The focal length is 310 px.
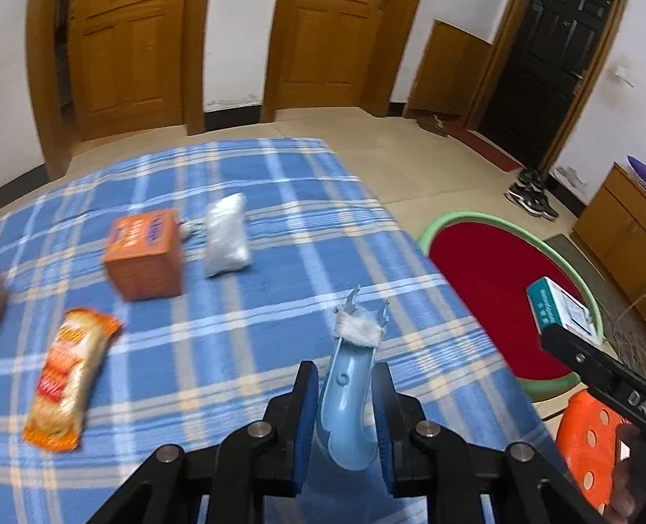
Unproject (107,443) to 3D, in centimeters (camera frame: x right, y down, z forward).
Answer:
(-12.9, 9.9, 12.2)

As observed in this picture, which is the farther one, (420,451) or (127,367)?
(127,367)

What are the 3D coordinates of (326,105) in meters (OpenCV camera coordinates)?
(0.003, -1.176, 2.106)

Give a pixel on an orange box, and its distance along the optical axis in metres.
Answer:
(143,253), 0.169 metres

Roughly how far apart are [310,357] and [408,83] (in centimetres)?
241.7

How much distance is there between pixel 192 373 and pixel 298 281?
101mm

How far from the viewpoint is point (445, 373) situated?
18.6 cm

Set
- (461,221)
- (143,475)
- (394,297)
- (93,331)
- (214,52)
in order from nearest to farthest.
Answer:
(143,475), (93,331), (394,297), (461,221), (214,52)

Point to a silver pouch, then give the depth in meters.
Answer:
(223, 240), 0.210 meters

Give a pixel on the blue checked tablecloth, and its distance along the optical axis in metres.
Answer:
[231, 342], 0.184 metres

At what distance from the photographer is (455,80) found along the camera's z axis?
6.874 ft

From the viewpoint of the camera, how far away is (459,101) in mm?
2287

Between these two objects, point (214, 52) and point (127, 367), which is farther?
point (214, 52)

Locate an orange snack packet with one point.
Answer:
(69, 376)

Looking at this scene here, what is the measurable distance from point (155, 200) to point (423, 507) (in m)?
0.330

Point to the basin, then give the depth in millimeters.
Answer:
(457, 218), 347 millimeters

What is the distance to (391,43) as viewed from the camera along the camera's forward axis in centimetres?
174.7

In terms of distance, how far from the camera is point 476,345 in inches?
8.06

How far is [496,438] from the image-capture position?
0.154 meters

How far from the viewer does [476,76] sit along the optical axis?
2.111 metres

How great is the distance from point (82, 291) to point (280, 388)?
0.177 meters

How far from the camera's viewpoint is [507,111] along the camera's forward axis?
214.7 centimetres
